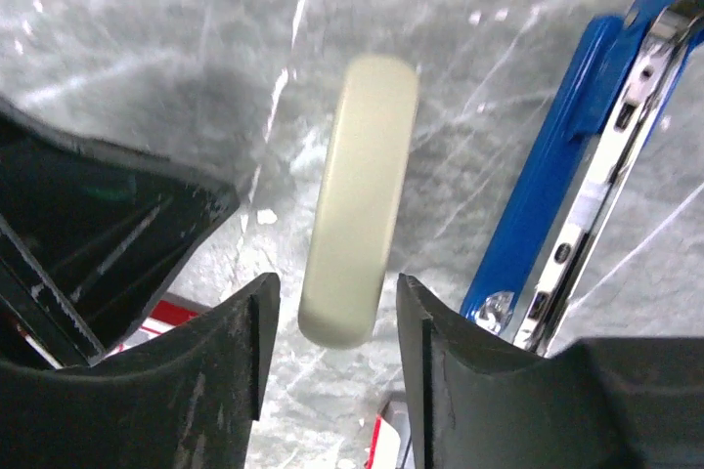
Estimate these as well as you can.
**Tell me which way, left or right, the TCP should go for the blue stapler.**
right

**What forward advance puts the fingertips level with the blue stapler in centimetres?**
5.7 cm

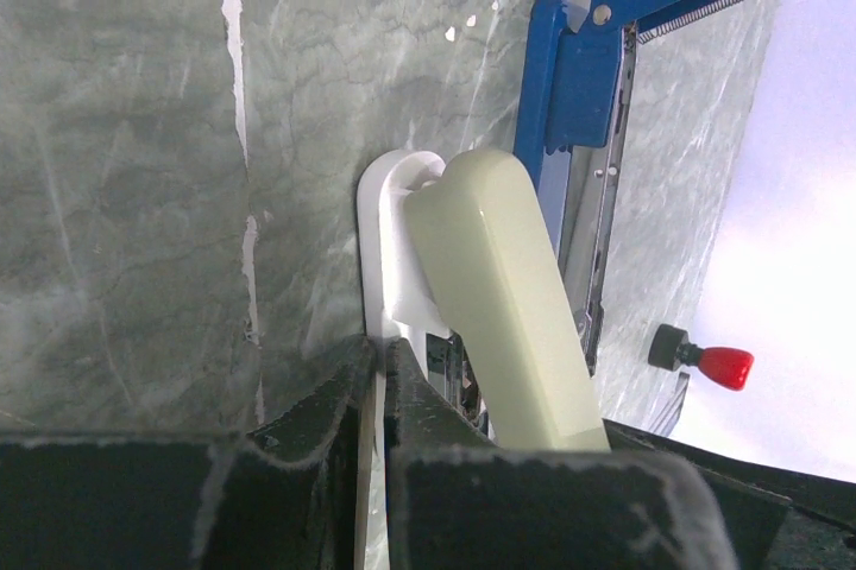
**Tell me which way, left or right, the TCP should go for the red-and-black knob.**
right

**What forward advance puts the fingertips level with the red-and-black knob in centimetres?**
14.5 cm

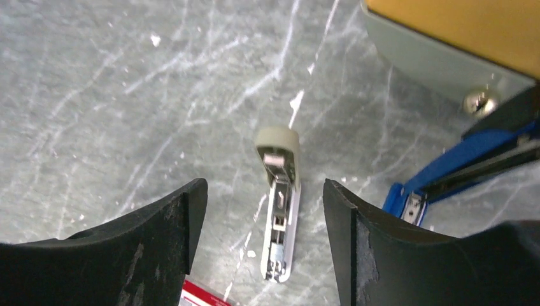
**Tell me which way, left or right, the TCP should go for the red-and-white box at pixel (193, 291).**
left

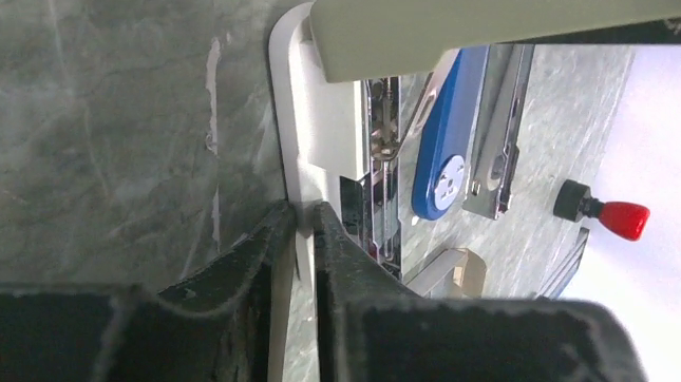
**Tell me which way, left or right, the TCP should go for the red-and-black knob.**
right

